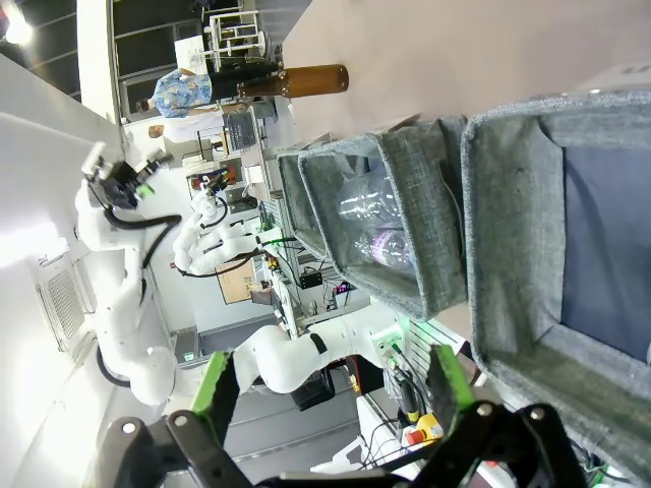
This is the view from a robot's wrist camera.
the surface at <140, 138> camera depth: 17 ft.
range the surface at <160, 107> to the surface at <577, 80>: 15 ft.
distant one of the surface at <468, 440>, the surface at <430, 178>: The surface at <430, 178>.
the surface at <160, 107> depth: 13 ft.
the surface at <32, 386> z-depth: 6 ft.
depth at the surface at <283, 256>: 8 ft.
